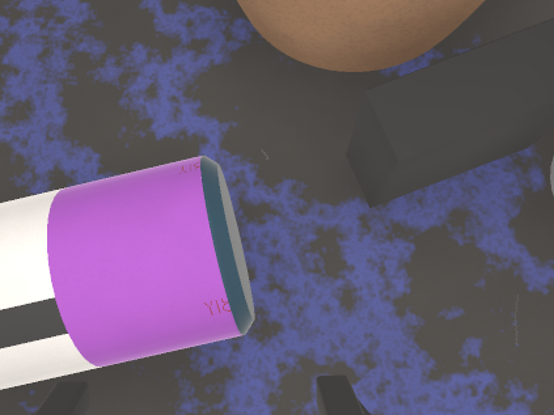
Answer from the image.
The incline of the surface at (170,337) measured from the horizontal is 63 deg.
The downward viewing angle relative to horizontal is 76 deg.
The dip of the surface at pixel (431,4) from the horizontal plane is 86 deg.
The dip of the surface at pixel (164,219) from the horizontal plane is 9 deg.
